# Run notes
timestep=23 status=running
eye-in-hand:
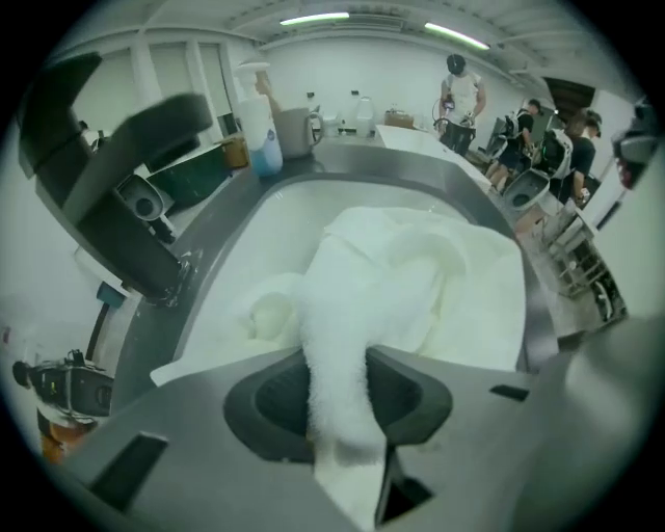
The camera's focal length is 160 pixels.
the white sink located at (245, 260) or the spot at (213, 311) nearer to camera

The spot at (213, 311)

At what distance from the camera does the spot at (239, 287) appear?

0.140 m

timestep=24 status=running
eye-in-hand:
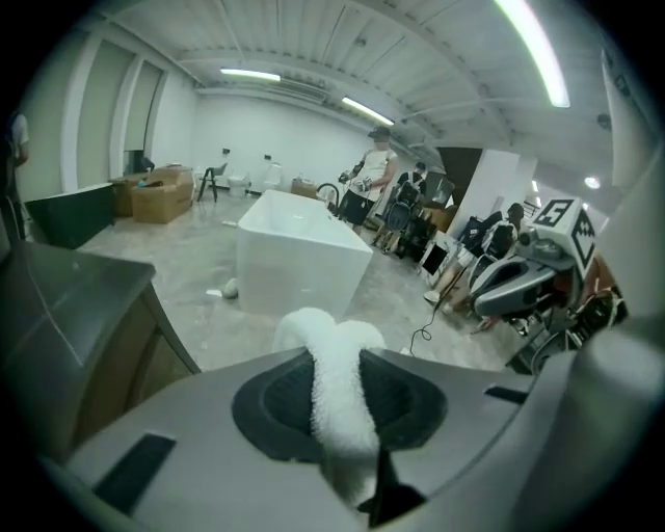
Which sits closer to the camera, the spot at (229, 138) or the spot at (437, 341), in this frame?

The spot at (437, 341)

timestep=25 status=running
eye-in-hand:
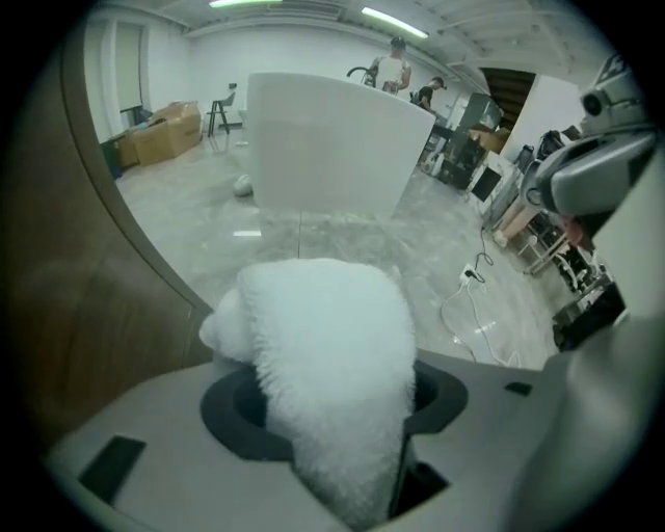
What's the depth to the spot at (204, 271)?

0.441 m

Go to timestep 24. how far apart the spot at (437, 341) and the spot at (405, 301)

0.569 m

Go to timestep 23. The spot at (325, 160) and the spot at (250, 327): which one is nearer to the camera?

The spot at (250, 327)

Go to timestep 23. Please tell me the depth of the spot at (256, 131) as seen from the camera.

0.175 m

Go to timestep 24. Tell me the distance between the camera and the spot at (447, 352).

1.217 m

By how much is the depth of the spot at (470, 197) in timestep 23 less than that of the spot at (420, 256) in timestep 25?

0.511 m

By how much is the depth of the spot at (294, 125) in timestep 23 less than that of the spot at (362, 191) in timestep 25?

0.497 m

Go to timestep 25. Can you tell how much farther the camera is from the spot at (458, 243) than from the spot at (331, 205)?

0.186 m

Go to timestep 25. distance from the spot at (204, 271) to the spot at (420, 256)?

0.913 m

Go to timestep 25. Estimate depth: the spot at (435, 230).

0.941 m

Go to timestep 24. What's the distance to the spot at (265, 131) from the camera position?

2.838 m

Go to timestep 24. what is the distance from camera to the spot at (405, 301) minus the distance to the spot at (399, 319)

0.348 m

